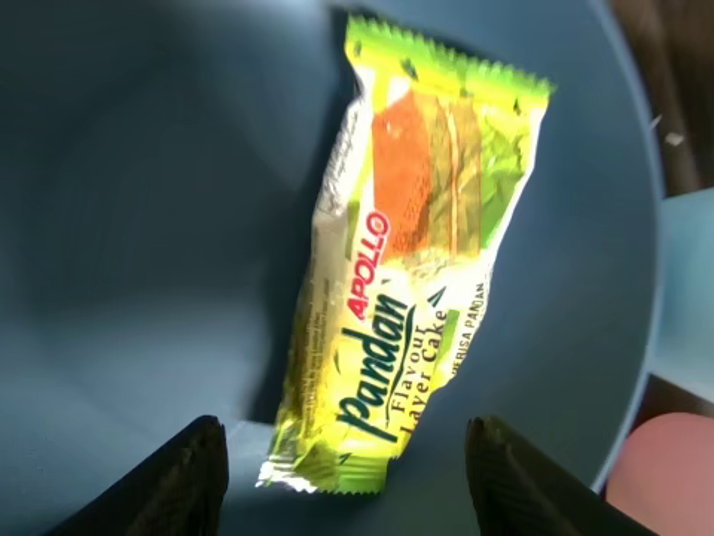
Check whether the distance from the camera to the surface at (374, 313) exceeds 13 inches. no
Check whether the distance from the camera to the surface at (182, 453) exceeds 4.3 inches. no
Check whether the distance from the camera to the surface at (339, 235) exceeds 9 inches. no
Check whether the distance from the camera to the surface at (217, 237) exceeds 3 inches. yes
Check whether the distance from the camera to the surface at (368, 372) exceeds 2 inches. yes
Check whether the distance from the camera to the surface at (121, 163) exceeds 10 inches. no
